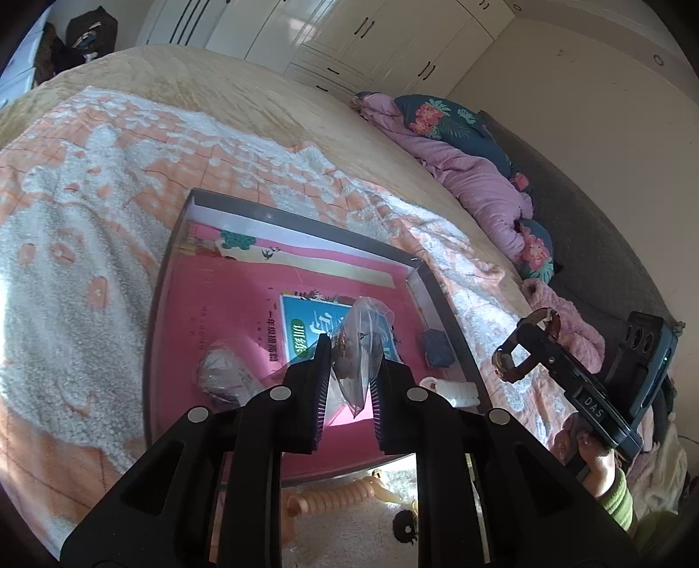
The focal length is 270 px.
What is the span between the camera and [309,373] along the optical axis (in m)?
0.087

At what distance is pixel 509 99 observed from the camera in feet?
5.796

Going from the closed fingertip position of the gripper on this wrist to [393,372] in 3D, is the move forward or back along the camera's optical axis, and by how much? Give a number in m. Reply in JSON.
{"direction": "back", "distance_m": 0.041}

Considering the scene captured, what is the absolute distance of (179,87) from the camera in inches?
16.49

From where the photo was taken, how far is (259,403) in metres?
0.070

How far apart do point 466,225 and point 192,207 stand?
90.8cm

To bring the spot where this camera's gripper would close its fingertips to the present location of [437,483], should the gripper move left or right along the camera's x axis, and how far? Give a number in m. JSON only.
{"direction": "right", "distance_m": 0.019}

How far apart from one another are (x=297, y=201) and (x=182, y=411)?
0.971 feet

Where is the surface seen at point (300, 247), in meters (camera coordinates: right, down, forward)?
(-0.052, -0.034, 0.284)

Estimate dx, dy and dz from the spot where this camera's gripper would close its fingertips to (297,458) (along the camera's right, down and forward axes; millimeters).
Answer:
(-34, 84, 16)

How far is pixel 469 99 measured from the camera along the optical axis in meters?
2.119

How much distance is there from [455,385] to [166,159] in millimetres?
413

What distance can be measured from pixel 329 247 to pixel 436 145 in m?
1.176

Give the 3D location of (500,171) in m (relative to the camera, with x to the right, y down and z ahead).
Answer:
(0.775, -0.548, 1.150)

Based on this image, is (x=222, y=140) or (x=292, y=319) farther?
(x=222, y=140)

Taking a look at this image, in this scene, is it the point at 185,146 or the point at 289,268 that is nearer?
the point at 289,268

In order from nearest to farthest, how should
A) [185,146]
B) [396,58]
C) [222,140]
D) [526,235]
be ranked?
[185,146], [222,140], [526,235], [396,58]

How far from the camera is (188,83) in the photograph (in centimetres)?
45.4

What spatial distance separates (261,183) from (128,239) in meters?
0.201

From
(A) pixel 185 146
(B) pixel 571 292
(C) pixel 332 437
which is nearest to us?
(C) pixel 332 437

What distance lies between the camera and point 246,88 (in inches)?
24.66

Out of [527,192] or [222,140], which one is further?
[527,192]

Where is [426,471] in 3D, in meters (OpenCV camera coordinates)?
(0.018, 0.045, 0.049)

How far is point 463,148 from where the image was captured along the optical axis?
1.102 metres

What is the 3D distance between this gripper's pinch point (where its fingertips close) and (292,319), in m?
0.102

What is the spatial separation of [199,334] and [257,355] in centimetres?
4.6

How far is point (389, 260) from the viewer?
1.139ft
